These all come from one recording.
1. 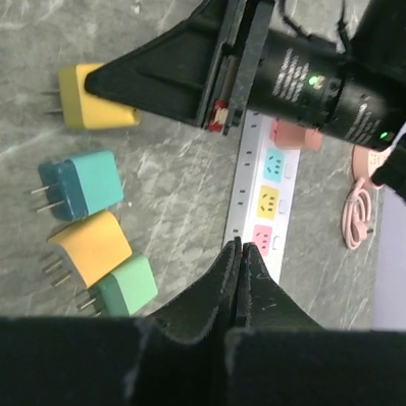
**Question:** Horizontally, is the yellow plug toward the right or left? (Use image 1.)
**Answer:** Left

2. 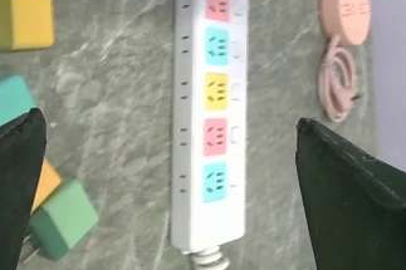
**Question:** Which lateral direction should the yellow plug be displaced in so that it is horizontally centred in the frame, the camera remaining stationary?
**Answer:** Right

